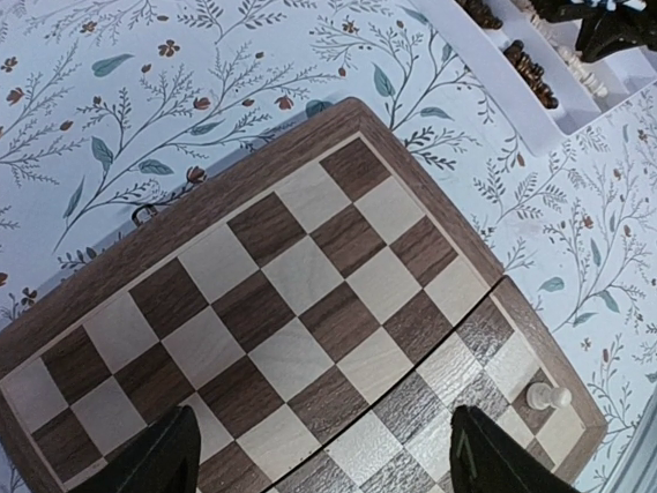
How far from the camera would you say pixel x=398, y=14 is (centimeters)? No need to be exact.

approximately 30 centimeters

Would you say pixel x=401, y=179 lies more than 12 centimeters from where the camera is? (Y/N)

Y

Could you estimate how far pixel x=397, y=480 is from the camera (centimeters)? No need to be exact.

approximately 17 centimeters

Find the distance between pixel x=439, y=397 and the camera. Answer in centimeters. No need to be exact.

approximately 19 centimeters

